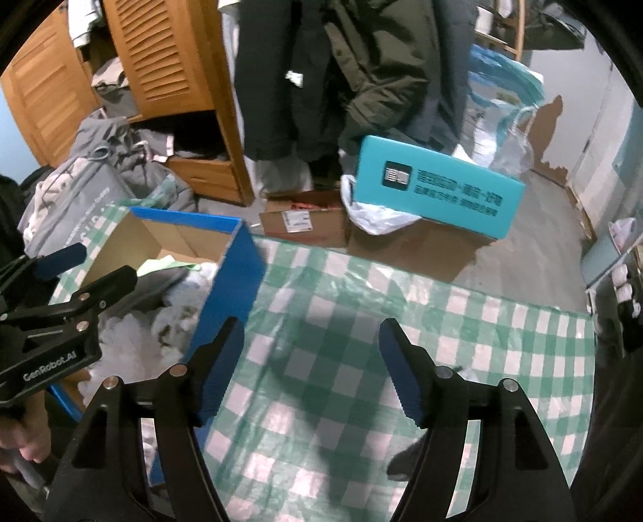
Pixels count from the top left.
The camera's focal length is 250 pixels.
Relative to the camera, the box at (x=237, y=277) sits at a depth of 26.8 centimeters.
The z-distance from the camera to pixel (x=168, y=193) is 61.6 centimeters.
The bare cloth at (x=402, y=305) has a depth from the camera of 30.6 centimeters.
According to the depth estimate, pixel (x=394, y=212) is 46.3 centimeters from the camera.
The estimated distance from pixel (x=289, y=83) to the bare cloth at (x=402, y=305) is 47.6 centimeters.
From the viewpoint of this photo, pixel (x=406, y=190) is 43.3 centimeters away.
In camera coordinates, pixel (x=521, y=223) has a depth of 83.2 centimeters.
